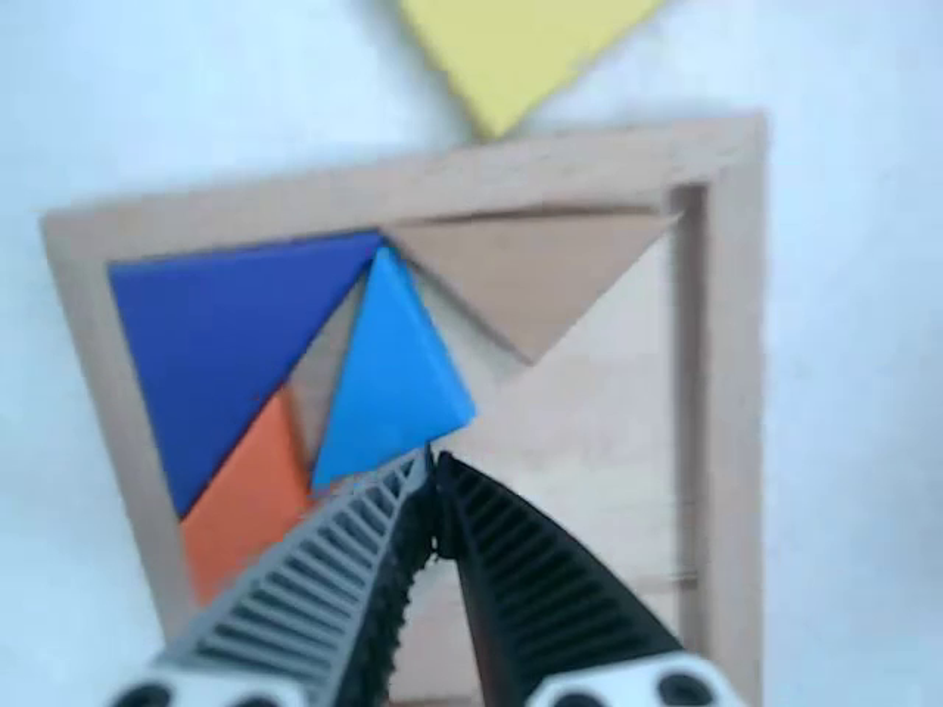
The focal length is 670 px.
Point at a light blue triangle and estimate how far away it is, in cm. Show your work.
Position in the image: (386, 376)
Opposite edges: (342, 366), (473, 403)
Apparent span = sqrt((473 - 342)^2 + (403 - 366)^2) = 136 px
Physical span ≈ 2.4 cm
Distance = focal length * physical span / apparent span = 670 * 2.4 / 136 = 11.8 cm
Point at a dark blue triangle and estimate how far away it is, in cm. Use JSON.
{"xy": [221, 330], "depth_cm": 11.2}
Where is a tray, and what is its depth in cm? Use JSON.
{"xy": [730, 370], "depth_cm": 11.4}
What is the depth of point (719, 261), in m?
0.108
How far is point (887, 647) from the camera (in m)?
0.139
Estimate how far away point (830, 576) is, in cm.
13.4
